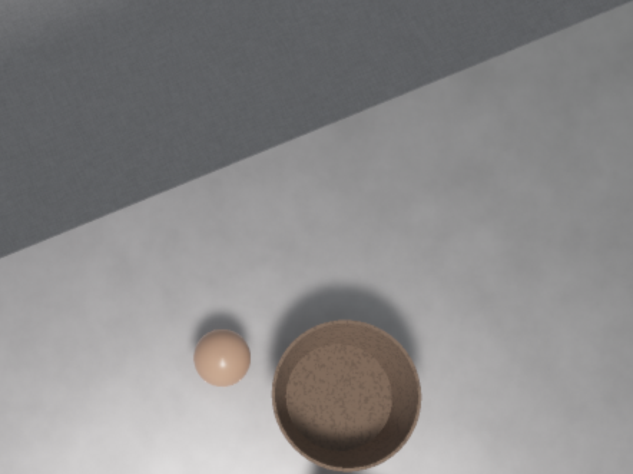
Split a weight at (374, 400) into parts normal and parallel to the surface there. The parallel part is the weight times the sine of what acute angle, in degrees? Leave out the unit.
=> 0
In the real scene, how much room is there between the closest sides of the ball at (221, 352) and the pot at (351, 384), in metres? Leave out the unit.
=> 0.031
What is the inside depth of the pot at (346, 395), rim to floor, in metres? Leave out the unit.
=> 0.067
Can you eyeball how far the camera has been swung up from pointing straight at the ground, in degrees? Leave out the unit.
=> 11
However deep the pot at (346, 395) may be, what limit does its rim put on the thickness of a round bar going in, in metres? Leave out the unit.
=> 0.135
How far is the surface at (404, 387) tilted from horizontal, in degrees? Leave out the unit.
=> 77
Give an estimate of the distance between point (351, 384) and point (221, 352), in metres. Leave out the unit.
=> 0.143
